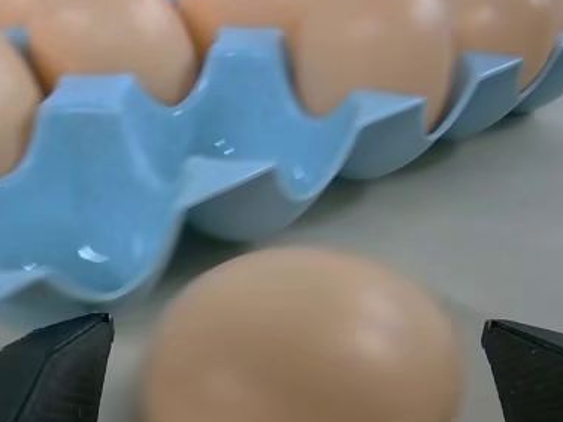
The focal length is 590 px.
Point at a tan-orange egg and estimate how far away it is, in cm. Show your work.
Pixel: (102, 21)
Edges: (33, 16), (189, 38)
Size in pixels = sqrt((189 - 33)^2 + (38 - 16)^2) = 158 px
Real size: about 3.8 cm
Distance = focal length * real size / size in pixels = 590 * 3.8 / 158 = 14.2 cm
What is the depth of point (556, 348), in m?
0.080
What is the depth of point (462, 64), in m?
0.163
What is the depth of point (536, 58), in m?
0.172
